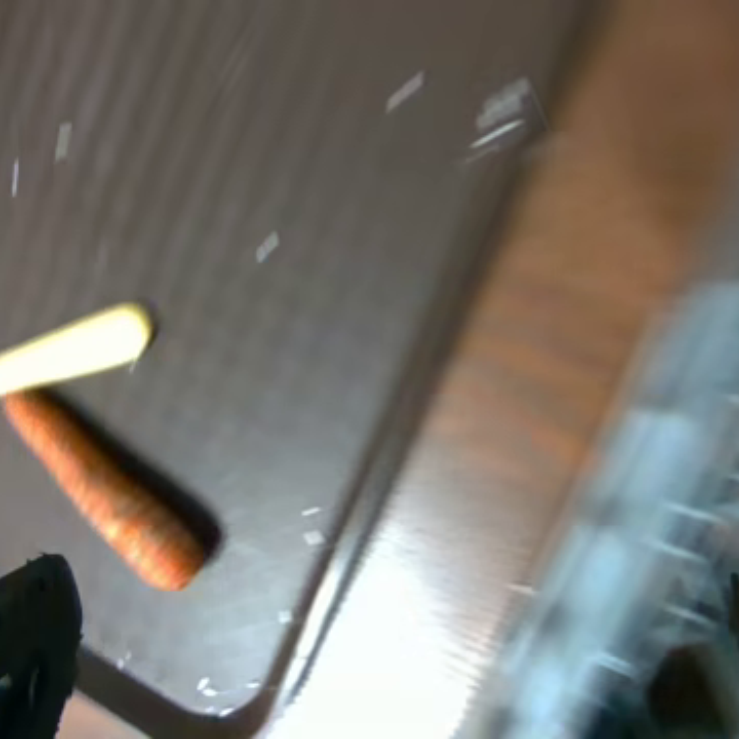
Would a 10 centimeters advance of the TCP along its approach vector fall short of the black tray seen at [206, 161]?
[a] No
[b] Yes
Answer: [b]
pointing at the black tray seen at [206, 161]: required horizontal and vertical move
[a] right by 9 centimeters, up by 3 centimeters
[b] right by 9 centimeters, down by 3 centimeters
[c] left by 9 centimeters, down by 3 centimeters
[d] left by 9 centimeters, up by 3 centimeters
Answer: [d]
